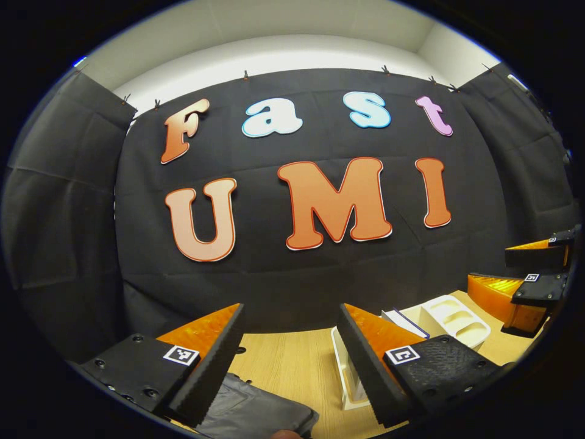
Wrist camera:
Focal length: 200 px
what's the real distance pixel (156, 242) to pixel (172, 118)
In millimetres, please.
597 mm or so.
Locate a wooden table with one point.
(291, 360)
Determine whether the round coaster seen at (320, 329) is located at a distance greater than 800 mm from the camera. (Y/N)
I don't see a round coaster.
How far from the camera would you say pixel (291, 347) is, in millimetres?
I'd estimate 444 mm.
